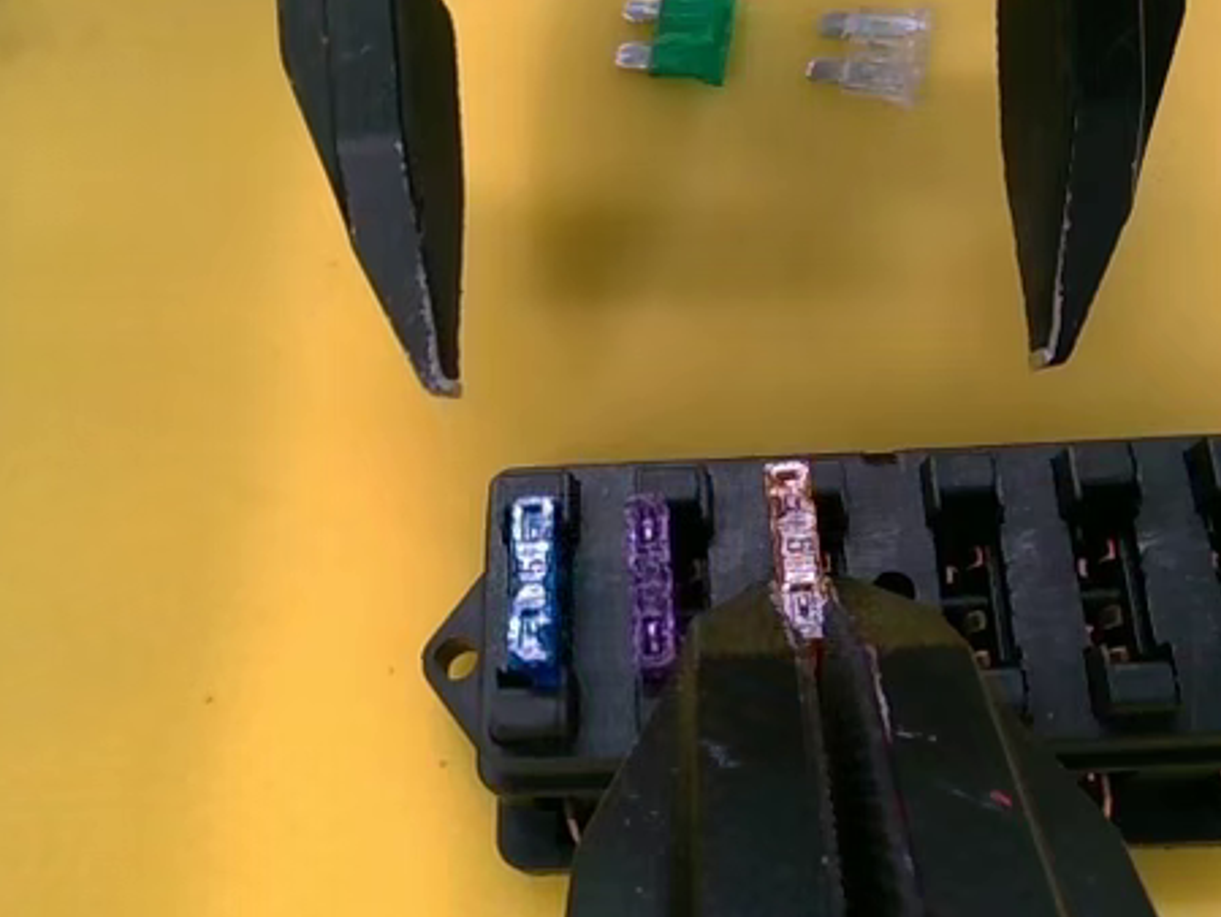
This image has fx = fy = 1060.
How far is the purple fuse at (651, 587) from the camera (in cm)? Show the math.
Real size ≈ 2.1 cm
Edge pixels: (647, 494), (656, 678)
Size in pixels = sqrt((656 - 647)^2 + (678 - 494)^2) = 184 px
Depth = focal length * real size / size in pixels = 1060 * 2.1 / 184 = 12.1 cm
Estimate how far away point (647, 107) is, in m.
0.170
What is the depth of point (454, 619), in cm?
13.1
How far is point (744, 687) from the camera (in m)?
0.075
